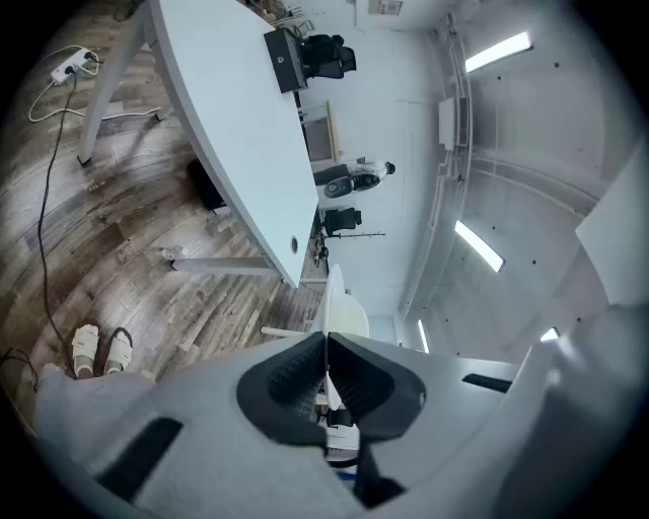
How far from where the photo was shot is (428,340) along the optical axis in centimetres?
416.4

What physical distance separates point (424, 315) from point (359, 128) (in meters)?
5.65

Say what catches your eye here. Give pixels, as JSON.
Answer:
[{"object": "plate", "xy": [335, 304]}]

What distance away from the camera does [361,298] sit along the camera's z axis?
537.2 cm

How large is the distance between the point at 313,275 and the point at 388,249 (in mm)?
2164

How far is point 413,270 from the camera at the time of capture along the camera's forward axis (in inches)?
169.98

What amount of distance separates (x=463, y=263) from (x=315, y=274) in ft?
12.42

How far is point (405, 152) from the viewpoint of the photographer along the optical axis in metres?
2.63

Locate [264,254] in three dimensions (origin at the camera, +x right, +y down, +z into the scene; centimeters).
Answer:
(-16.9, -1.1, 41.0)

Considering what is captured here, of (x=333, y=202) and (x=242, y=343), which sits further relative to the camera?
(x=333, y=202)

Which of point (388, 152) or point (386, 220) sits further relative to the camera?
point (386, 220)

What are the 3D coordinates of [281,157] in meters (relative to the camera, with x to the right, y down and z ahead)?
(-0.135, -0.317, 0.419)

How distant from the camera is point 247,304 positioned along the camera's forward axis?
4.155 feet

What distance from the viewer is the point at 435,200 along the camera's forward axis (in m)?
2.79

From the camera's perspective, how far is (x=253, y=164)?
28.8cm

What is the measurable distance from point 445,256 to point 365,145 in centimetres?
307.7

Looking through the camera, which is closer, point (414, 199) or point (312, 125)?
point (312, 125)

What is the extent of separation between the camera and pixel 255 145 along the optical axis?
0.938ft
